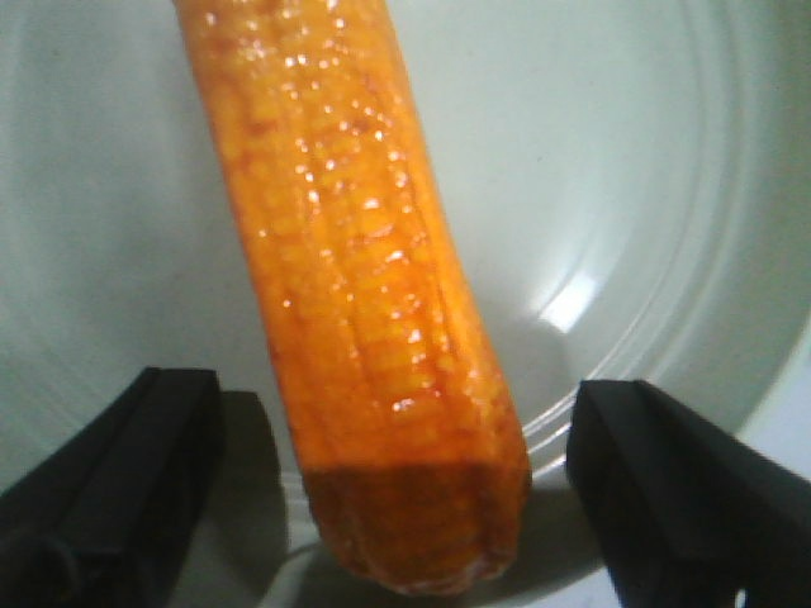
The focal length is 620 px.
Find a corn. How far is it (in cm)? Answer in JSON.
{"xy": [407, 430], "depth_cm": 9.4}
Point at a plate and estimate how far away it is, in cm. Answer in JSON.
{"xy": [621, 151], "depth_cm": 13.4}
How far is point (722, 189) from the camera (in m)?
0.132
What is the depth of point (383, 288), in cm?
9.3
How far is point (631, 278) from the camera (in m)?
0.135
